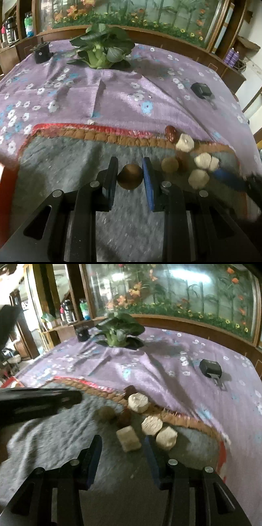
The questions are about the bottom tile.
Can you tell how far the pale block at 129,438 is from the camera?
12.8 cm

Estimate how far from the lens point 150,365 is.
25.1 cm

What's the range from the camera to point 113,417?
16.4 cm

